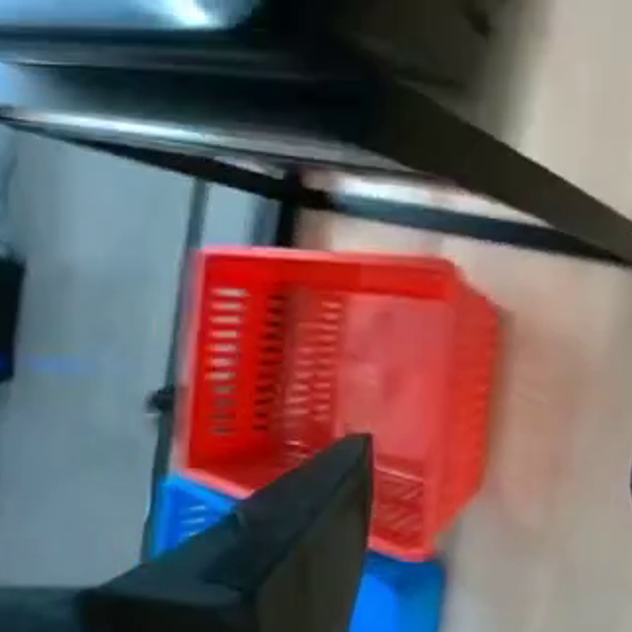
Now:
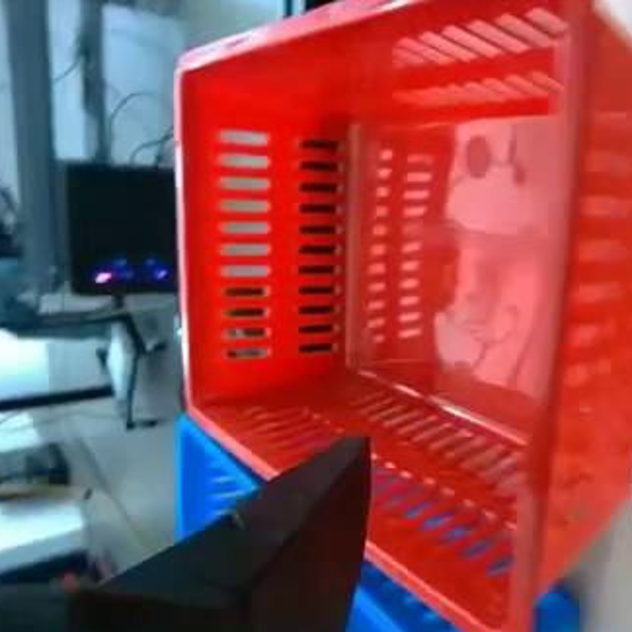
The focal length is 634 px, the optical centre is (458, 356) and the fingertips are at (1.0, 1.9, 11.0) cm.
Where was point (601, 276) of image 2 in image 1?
[461, 385]
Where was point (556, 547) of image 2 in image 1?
[444, 513]
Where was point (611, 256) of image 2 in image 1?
[464, 377]
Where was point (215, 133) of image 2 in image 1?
[216, 289]
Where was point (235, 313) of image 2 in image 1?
[218, 403]
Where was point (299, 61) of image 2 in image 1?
[282, 263]
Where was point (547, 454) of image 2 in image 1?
[443, 465]
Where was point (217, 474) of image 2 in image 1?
[194, 505]
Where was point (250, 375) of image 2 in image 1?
[225, 444]
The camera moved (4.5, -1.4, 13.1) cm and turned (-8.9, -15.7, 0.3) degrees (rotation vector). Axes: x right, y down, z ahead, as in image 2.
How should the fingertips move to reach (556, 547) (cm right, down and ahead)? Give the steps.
In image 1: (444, 513)
Lens distortion: small
Corrected for the turn = (444, 513) rotated by (8.9, 15.7, -0.3) degrees = (620, 414)
Parallax in y = 414 - 547 = -133 px
Pixels from centre = 414 - 356 = 58 px
Depth = (focal length × move down - pixels from centre × move ahead) / parallax = (634 × (-1.4) - 58 × 13.1) / (-133) = (-887.6 - 759.8) / (-133) = -1647.4 / (-133) = 12.4 cm
Right of the camera = (x - centre x) × depth / focal length = (556 - 458) × 12.4 / 634 = 1.9 cm
Down from the camera = (y - centre y) × depth / focal length = (547 - 356) × 12.4 / 634 = 3.7 cm
Offset = (right, down, depth) - fingertips = (1.9, 3.7, 12.4) - (1.0, 1.9, 11.0) = (0.9, 1.8, 1.4) cm
Would closing now pinch that exact spot? no
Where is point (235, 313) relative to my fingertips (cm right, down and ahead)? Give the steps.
In image 1: (218, 403)
Lens distortion: small
Corrected for the turn = (218, 403) rotated by (8.9, 15.7, -0.3) degrees = (402, 305)
Parallax in x = 402 - 235 = 167 px
Pixels from centre = 402 - 458 = -56 px
Depth = (focal length × move right - pixels from centre × move ahead) / parallax = (634 × 4.5 - (-56) × 13.1) / 167 = (2853 - (-733.6)) / 167 = 3586.6 / 167 = 21.5 cm
Right of the camera = (x - centre x) × depth / focal length = (235 - 458) × 21.5 / 634 = -7.6 cm
Down from the camera = (y - centre y) × depth / focal length = (313 - 356) × 21.5 / 634 = -1.5 cm
Offset = (right, down, depth) - fingertips = (-7.6, -1.5, 21.5) - (1.0, 1.9, 11.0) = (-8.6, -3.4, 10.5) cm
Would closing now pinch that exact spot? no
